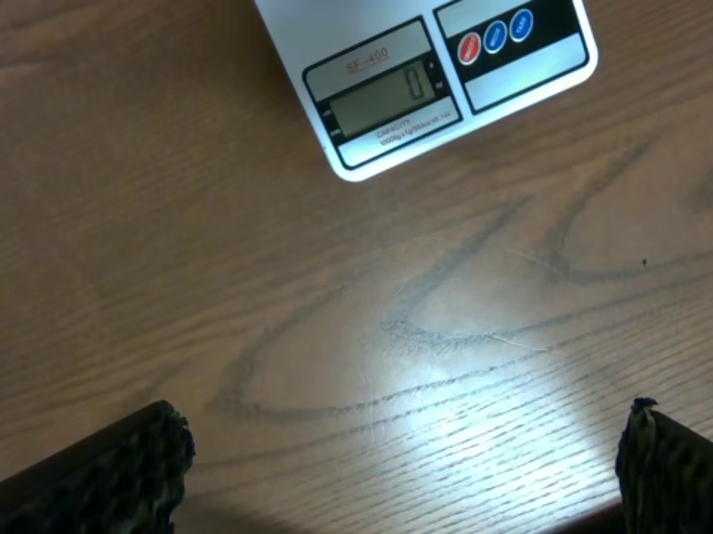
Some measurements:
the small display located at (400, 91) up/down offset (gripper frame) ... 2 in up.
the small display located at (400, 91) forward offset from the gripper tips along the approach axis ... 7 in.
